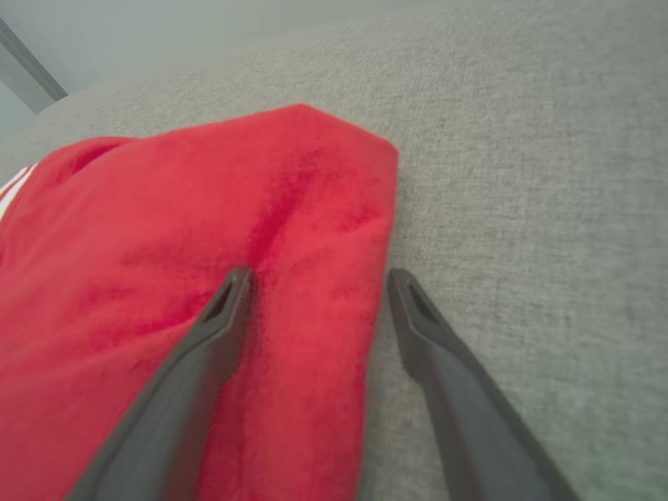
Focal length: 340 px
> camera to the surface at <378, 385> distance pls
8.6 cm
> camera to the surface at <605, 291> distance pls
8.3 cm
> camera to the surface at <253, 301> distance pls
10.0 cm
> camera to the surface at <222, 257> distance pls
10.5 cm
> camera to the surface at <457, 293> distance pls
9.3 cm
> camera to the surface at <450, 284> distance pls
9.5 cm
